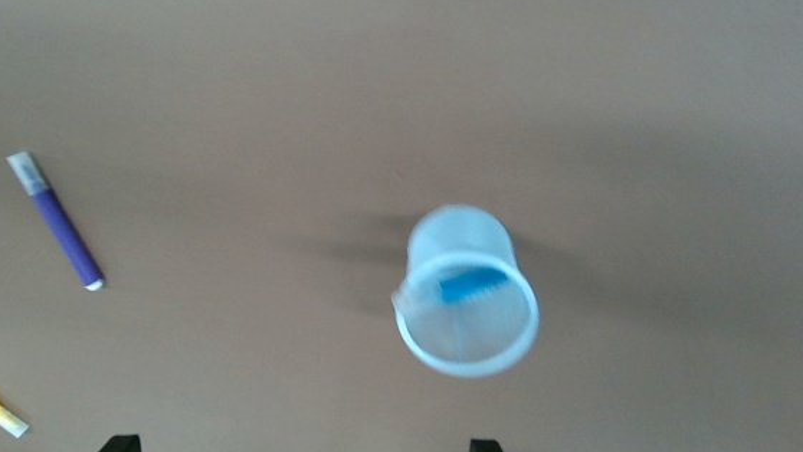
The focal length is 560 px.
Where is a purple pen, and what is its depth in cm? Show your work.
Pixel: (22, 161)
Opposite edges: (17, 155), (98, 289)
Size in pixels = √((98 - 17)² + (289 - 155)²) = 157 px
Physical size ≈ 13.2 cm
Distance from the camera = focal length × physical size / size in pixels = 560 × 13.2 / 157 = 47.1 cm
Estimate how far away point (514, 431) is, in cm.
50.9
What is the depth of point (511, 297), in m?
0.404
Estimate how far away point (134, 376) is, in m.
0.551
